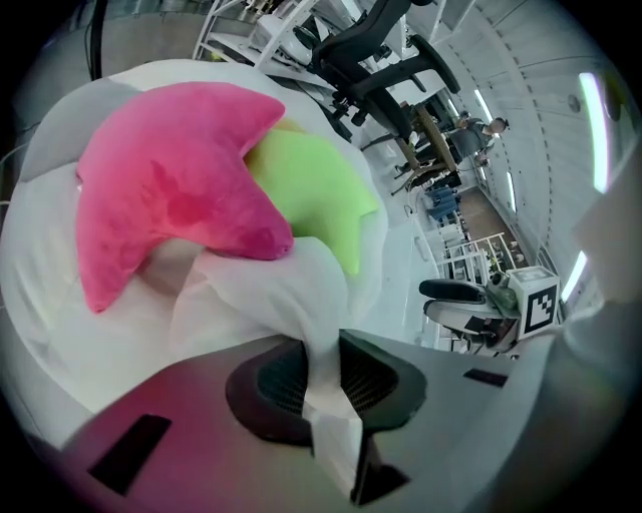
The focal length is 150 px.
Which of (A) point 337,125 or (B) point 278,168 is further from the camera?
(A) point 337,125

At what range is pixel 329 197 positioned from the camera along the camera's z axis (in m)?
0.234

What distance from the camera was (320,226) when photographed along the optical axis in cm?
24.0

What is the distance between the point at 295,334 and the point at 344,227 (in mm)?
201

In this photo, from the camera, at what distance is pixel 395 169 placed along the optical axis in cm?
193.8

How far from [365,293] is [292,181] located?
0.277m

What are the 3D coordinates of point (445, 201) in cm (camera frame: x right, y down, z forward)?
(262.4, -118.0, 265.1)

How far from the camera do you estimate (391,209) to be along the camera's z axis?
1.322 metres

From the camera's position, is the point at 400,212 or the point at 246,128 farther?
the point at 400,212

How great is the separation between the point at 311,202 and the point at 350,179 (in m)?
0.124

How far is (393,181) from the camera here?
66.52 inches

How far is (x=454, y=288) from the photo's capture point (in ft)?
0.660

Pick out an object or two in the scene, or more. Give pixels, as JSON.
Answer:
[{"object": "pink star", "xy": [172, 191]}, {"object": "white fabric", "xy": [308, 303]}]

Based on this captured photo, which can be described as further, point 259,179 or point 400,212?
point 400,212

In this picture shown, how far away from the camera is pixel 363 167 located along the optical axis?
46.4 centimetres

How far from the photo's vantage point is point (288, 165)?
200 millimetres

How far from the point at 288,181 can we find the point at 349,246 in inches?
5.83

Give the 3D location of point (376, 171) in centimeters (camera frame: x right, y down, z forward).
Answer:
(52.0, -84.1, 134.5)
